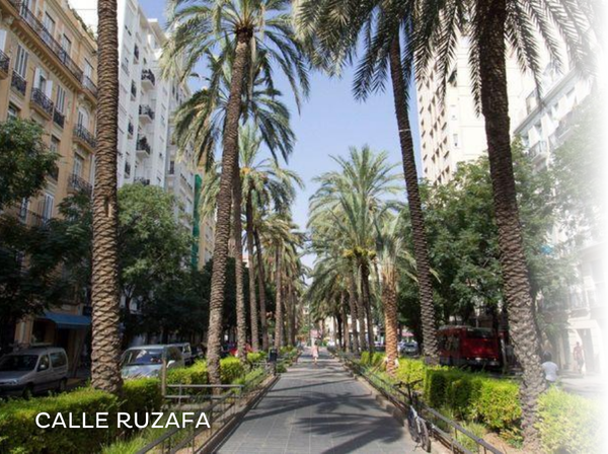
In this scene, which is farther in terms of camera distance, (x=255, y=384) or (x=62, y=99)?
(x=62, y=99)

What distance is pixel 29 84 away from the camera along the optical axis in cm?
2723

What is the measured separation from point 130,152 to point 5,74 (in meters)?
21.5

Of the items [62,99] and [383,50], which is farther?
[62,99]

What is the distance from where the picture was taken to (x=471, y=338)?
32344 millimetres

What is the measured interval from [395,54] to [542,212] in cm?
1679

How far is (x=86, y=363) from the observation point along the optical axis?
3516cm

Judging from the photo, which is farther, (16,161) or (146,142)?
(146,142)

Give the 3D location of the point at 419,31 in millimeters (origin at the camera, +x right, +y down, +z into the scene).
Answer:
(3130, -5309, 14055)

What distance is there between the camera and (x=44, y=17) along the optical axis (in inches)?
1141

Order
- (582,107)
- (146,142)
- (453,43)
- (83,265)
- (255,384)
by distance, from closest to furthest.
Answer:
(453,43), (255,384), (582,107), (83,265), (146,142)

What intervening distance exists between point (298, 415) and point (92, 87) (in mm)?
29101

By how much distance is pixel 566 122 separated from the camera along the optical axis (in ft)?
103

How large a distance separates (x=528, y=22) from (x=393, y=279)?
11.9 m

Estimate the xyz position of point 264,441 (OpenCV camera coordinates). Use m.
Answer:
(-0.76, 4.19, 10.09)

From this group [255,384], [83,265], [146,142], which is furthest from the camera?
[146,142]

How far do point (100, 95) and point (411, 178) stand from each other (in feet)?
29.9

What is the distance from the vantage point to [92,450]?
734cm

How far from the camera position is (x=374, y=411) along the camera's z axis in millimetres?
13977

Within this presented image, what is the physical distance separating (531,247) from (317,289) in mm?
22683

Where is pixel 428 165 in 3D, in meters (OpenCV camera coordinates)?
(16.93, -8.36, 70.44)

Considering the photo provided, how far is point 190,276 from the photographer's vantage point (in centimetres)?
3828

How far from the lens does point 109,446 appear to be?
7.74 metres
